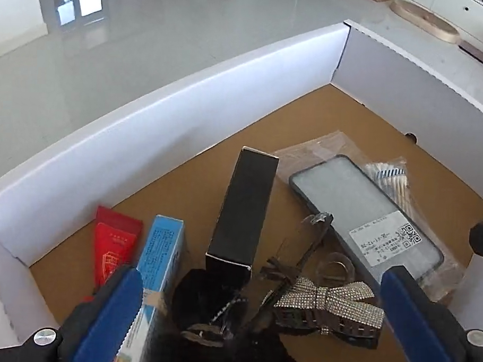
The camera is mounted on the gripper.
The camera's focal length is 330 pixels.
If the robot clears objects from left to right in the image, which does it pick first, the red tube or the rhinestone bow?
The red tube.
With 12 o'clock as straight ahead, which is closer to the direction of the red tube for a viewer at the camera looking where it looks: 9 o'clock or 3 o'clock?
9 o'clock.
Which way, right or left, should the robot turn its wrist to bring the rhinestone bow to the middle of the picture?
Right.
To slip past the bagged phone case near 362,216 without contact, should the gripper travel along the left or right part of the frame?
Left.
